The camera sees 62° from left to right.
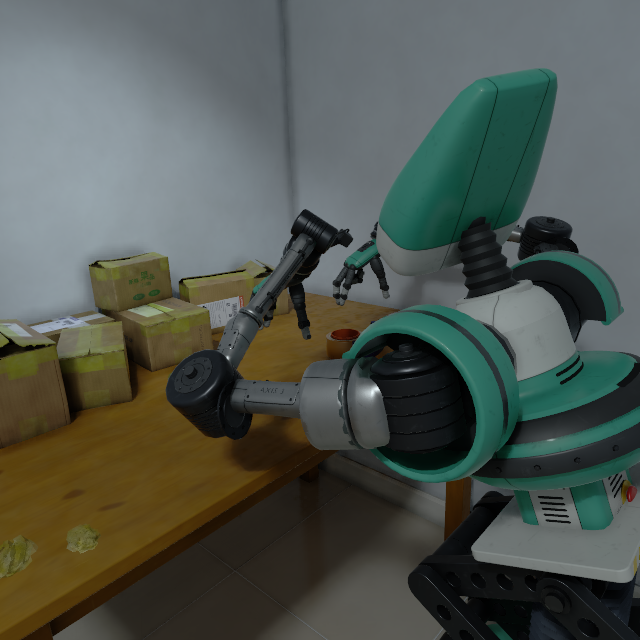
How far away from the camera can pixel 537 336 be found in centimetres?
65.0

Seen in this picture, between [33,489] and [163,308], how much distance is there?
24.70 inches

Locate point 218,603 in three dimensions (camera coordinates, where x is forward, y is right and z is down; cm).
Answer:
(154.0, -29.6, 82.8)

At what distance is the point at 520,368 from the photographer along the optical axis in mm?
645

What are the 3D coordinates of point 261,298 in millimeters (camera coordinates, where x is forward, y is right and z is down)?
(801, -89, -33)

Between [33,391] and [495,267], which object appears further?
[33,391]

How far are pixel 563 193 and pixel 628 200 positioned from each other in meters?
0.145

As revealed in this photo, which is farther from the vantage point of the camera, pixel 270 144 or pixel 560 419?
pixel 270 144

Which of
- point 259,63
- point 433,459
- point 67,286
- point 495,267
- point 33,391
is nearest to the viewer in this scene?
point 433,459

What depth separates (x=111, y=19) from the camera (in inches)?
53.02

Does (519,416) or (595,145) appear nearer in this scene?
(519,416)

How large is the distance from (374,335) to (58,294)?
3.553 feet

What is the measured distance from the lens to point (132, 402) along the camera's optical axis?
1122 millimetres

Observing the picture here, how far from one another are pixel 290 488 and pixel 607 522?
1551mm

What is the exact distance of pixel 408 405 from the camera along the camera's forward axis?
535 mm

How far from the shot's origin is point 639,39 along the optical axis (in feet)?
3.694

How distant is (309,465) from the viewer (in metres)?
1.041

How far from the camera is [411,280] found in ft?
5.469

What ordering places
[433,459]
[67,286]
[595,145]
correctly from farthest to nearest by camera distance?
[67,286] → [595,145] → [433,459]

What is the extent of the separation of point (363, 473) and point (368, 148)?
1.180m

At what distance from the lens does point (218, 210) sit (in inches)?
66.63

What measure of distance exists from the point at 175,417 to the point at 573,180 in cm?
107.3

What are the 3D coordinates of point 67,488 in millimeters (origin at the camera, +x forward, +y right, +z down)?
(832, -398, 266)
